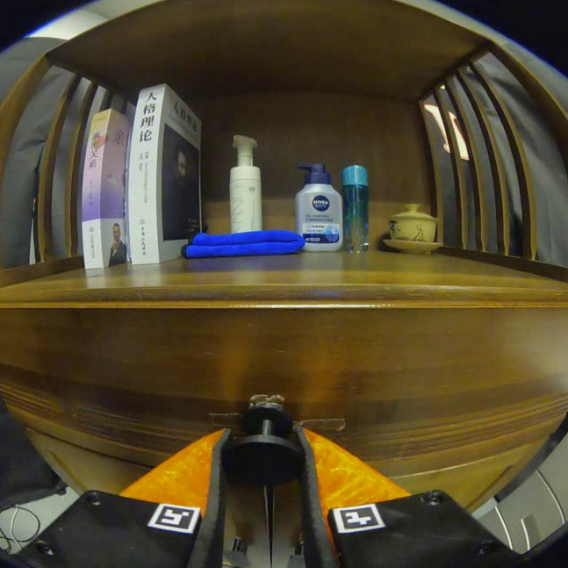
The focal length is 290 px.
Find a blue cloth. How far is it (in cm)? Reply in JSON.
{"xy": [260, 242], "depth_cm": 31.6}
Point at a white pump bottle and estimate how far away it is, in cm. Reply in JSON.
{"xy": [245, 174], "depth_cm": 34.0}
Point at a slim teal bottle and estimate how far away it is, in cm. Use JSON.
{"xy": [354, 176], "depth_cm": 33.1}
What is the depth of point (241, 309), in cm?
13.4
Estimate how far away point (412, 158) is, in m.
0.39
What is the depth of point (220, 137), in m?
0.41
